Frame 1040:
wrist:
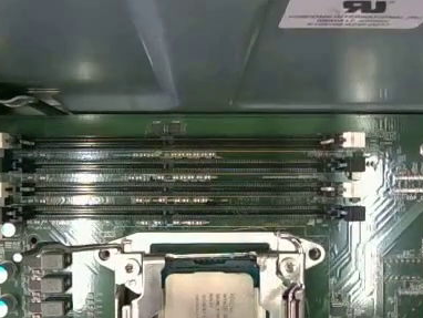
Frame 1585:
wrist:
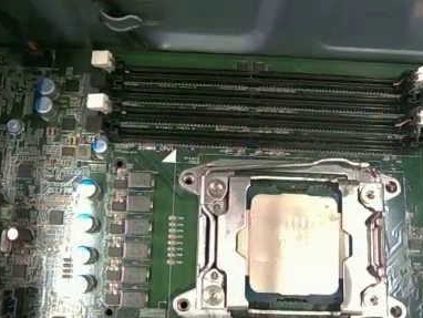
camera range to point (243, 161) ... 205 millimeters
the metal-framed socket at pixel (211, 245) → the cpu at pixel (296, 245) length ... 37 millimeters
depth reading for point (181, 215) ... 200 millimeters
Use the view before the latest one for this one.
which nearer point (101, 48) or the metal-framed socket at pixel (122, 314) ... point (101, 48)
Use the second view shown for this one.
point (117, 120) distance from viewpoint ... 197 millimeters
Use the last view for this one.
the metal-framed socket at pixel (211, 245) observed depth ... 193 millimeters
